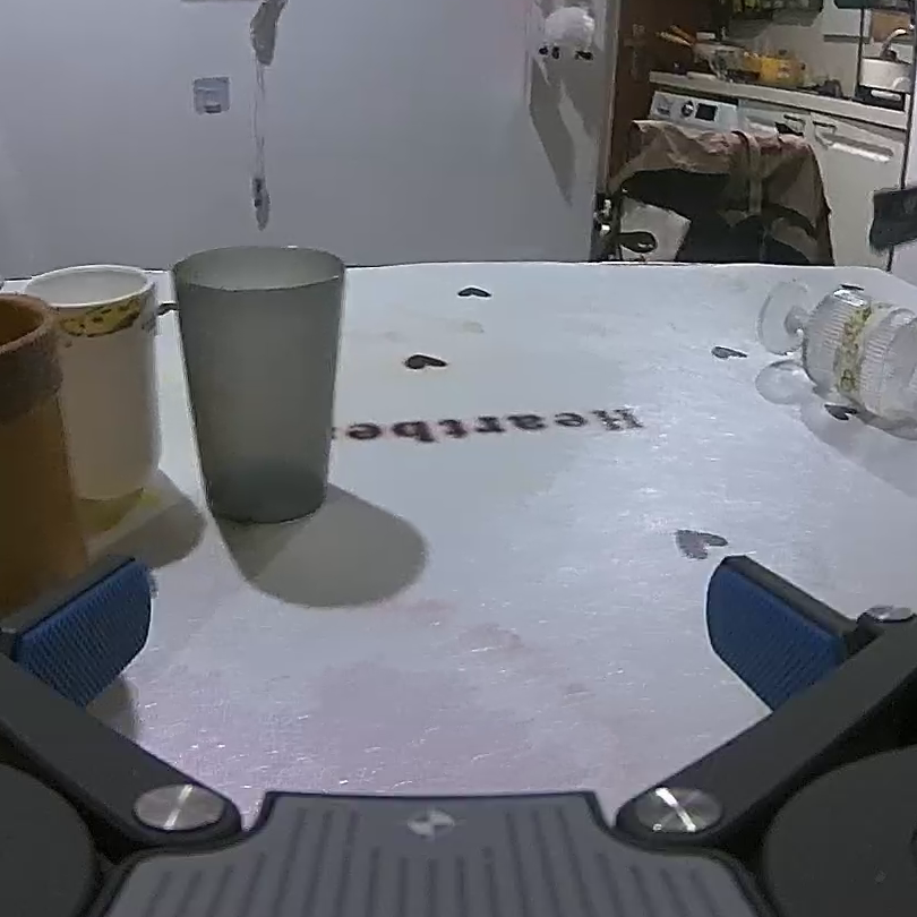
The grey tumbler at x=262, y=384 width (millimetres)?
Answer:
65 mm
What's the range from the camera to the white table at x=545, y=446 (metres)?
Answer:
0.460 m
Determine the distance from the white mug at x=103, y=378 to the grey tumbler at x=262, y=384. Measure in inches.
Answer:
2.8 in
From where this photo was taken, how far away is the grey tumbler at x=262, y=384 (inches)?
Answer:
13.9 in
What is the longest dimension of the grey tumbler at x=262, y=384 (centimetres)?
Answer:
12.7 cm
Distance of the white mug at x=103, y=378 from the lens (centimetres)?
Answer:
35.2 cm
